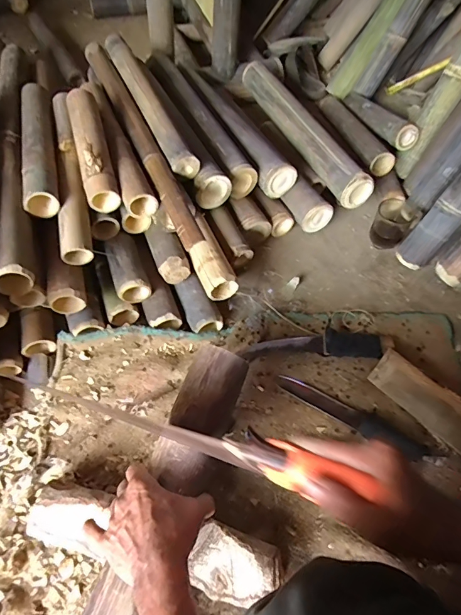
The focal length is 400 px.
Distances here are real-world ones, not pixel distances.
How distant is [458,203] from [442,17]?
724 millimetres

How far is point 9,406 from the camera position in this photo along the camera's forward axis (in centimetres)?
65.1

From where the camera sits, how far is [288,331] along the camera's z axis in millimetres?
739

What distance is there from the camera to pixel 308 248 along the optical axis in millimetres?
860

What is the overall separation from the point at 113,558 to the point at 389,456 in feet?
1.004

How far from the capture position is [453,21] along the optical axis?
1.205 metres

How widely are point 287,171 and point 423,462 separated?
0.579 m

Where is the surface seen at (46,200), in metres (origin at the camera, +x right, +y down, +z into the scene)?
(-0.293, -0.170, 0.632)

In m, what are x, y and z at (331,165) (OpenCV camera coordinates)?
(0.214, -0.301, 0.842)

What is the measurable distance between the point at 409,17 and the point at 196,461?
1.124 meters

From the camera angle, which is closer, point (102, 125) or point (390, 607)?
point (390, 607)

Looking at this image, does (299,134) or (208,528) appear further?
(299,134)

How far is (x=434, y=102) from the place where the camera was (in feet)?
2.826

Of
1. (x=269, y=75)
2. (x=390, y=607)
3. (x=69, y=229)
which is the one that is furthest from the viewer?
(x=269, y=75)

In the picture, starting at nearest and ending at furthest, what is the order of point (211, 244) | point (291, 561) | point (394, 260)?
point (291, 561)
point (211, 244)
point (394, 260)

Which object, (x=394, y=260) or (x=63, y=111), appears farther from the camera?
(x=394, y=260)

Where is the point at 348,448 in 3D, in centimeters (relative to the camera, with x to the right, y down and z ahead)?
(10.3, 12.2, 34.4)

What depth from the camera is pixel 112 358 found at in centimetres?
68.4

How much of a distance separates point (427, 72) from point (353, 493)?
1241 mm

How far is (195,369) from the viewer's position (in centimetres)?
54.0

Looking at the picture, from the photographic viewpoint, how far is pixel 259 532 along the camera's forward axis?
0.556 m

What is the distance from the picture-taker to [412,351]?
727mm

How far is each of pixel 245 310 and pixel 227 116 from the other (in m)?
0.469
